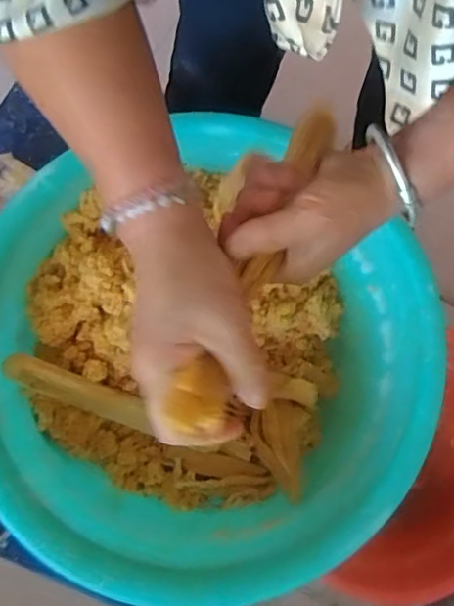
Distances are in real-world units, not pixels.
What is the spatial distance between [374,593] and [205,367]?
896 mm

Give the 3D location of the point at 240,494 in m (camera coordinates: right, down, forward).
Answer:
(0.018, 0.192, 0.609)

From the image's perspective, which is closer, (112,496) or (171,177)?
(171,177)

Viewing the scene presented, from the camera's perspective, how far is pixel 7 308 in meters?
0.551

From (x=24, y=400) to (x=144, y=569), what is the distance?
7.39 inches

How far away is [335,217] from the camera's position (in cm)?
32.9

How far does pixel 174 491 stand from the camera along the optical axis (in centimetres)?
61.4

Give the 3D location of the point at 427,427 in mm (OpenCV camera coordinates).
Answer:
(183, 110, 515)

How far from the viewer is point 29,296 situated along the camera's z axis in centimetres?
57.8

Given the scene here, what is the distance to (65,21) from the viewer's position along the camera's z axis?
29.8 cm

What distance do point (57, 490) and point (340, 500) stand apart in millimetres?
251

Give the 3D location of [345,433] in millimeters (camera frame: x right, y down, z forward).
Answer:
(129, 134, 610)

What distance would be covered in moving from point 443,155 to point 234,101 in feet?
1.466

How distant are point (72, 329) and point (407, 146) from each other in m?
0.363

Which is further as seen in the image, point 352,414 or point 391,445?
point 352,414

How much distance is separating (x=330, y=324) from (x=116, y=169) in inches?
15.41

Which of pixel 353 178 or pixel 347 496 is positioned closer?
pixel 353 178

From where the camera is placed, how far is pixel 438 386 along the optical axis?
1.707ft

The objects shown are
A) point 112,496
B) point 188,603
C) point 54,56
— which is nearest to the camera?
point 54,56

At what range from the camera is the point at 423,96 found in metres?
0.275

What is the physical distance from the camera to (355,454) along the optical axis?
0.574 m

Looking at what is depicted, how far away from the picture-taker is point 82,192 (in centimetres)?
57.2

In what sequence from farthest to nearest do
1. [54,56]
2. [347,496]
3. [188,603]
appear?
1. [347,496]
2. [188,603]
3. [54,56]
